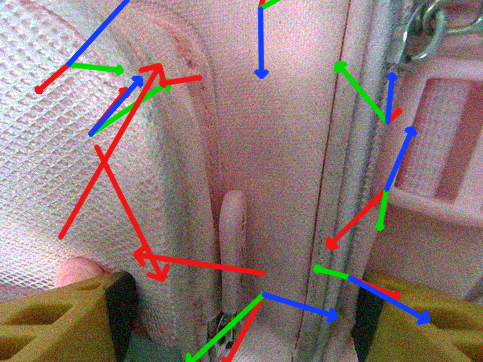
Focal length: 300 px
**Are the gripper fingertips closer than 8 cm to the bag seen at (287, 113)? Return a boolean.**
true

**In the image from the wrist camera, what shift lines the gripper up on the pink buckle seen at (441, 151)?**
Shift 4.5 cm to the right and 4.8 cm up.

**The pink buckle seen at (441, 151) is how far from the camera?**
I'd estimate 6.7 cm.

